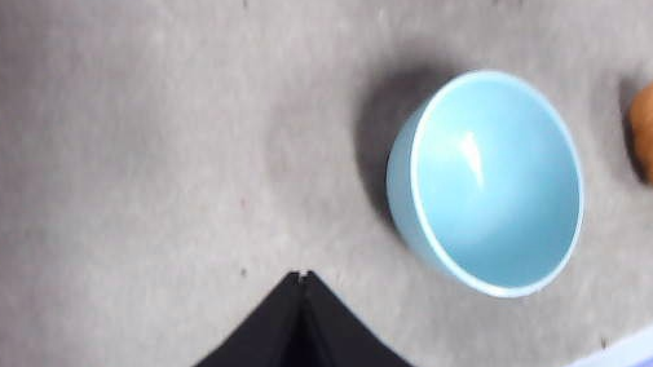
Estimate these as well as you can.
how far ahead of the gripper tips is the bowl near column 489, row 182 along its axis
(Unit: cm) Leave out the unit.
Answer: 24.3
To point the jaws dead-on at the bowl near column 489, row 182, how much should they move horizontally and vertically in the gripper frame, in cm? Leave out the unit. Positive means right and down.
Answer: [11.9, 6.6]
